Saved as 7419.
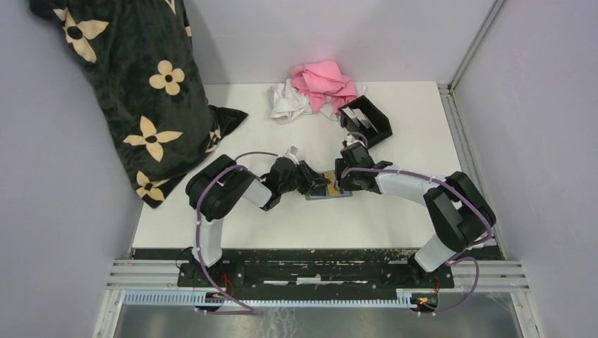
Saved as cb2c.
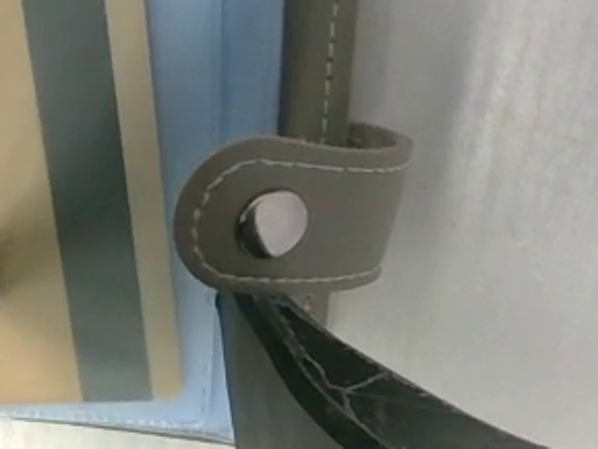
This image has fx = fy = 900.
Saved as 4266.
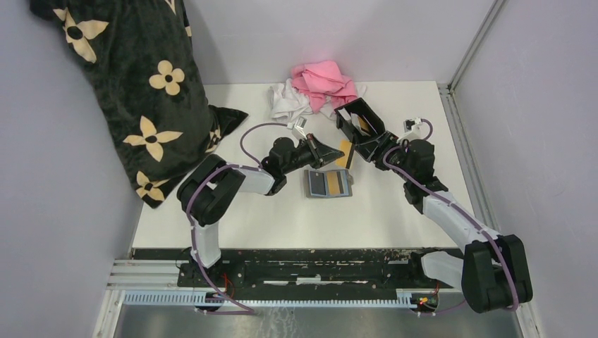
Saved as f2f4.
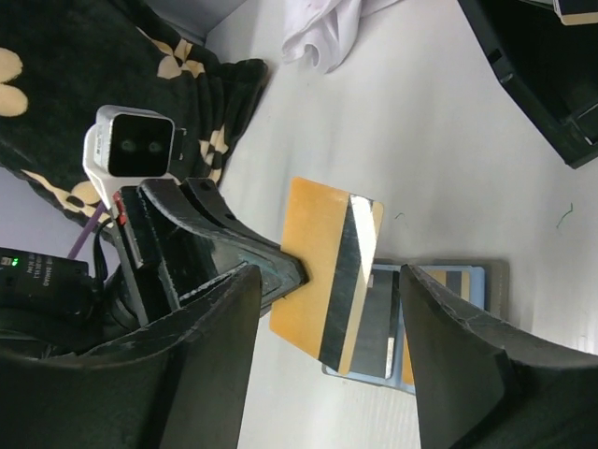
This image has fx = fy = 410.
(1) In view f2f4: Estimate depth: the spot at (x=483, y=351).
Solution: In camera coordinates, the spot at (x=483, y=351) has a depth of 6.9 centimeters.
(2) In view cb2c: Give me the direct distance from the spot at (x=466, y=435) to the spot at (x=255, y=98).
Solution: Between the spot at (x=466, y=435) and the spot at (x=255, y=98), the distance is 7.0 centimeters.
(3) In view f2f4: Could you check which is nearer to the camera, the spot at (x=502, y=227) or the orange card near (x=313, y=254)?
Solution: Checking the spot at (x=502, y=227) against the orange card near (x=313, y=254), the one with less depth is the orange card near (x=313, y=254).
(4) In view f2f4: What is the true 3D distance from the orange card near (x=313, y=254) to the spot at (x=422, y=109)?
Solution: In the real scene, the orange card near (x=313, y=254) and the spot at (x=422, y=109) are separated by 21.8 centimeters, point to point.
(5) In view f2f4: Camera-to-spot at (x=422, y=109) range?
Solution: Along the camera's viewing axis, the spot at (x=422, y=109) is 34.8 centimeters out.
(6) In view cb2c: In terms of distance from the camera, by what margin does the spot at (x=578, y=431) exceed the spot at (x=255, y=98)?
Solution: The front-to-back separation from the spot at (x=255, y=98) back to the spot at (x=578, y=431) is 2.8 centimeters.
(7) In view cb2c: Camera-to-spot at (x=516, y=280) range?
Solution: The z-distance from the camera to the spot at (x=516, y=280) is 15.8 centimeters.
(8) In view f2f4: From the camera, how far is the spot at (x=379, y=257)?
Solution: The spot at (x=379, y=257) appears at a camera distance of 35.8 centimeters.
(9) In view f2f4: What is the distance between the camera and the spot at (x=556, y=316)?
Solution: The picture puts the spot at (x=556, y=316) at a depth of 23.1 centimeters.
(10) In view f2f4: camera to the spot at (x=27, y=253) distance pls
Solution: The picture puts the spot at (x=27, y=253) at a depth of 28.1 centimeters.
